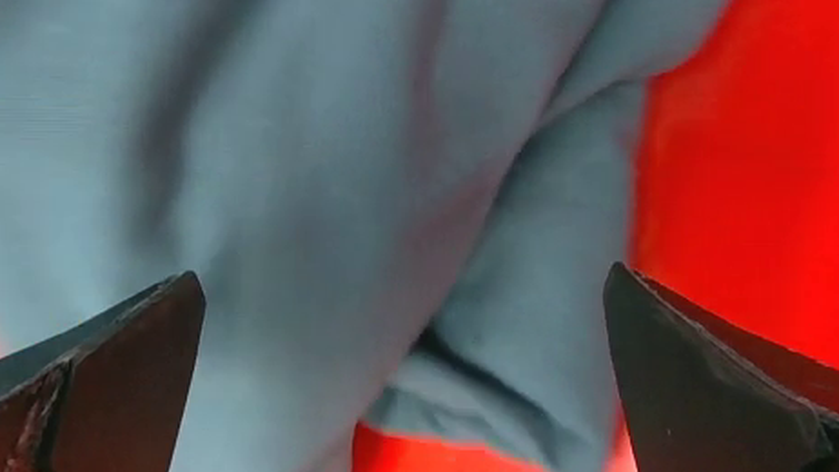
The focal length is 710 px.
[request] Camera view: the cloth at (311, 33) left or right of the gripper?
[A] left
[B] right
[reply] A
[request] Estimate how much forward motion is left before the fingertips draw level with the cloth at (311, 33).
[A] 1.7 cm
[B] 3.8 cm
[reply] B
